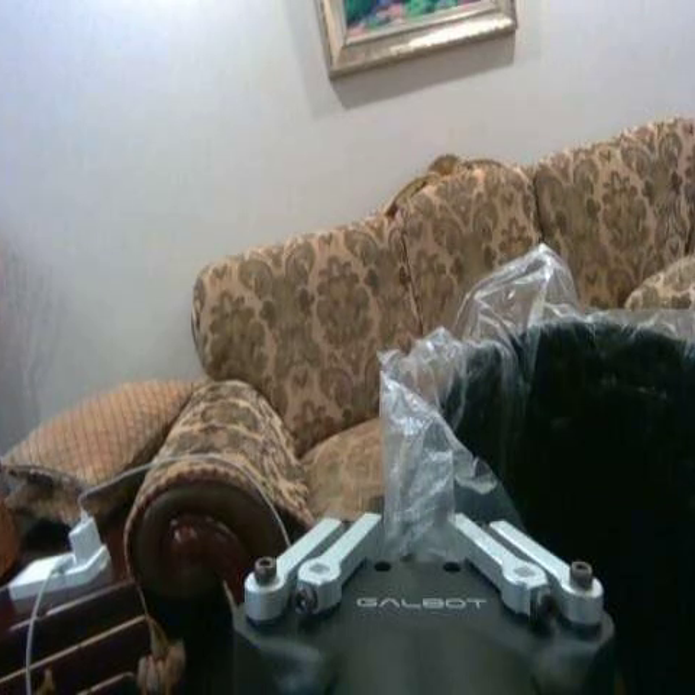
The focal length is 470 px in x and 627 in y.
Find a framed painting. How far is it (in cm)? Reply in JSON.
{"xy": [365, 32], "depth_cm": 182.2}
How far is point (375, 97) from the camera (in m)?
1.866
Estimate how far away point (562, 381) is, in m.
0.303
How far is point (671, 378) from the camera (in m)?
0.292
